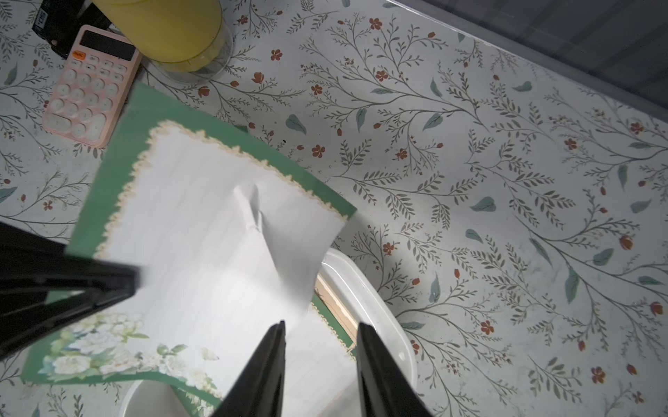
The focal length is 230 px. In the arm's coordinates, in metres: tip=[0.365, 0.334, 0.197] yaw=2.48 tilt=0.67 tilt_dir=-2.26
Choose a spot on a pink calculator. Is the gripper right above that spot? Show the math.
Pink calculator: at (87, 100)
Going straight down, the gripper lands at: (322, 286)
Error right in the picture ≈ -0.298 m
Error up in the picture ≈ 0.208 m
Picture right, in the arm's axes = (cos(yaw), sin(yaw)) = (cos(2.48), sin(2.48)) = (-0.789, 0.614)
Picture up, in the arm's axes = (-sin(yaw), cos(yaw)) = (-0.614, -0.789)
Move = error right · picture right + error up · picture up = -0.298 · (-0.789, 0.614) + 0.208 · (-0.614, -0.789) = (0.107, -0.347) m
Target = tip + move = (0.365, 0.334) + (0.107, -0.347) = (0.472, -0.013) m
Distance to move = √(0.107² + (-0.347)²) = 0.363 m
Lined up (within 0.02 m)? 0.363 ≥ 0.02, so no
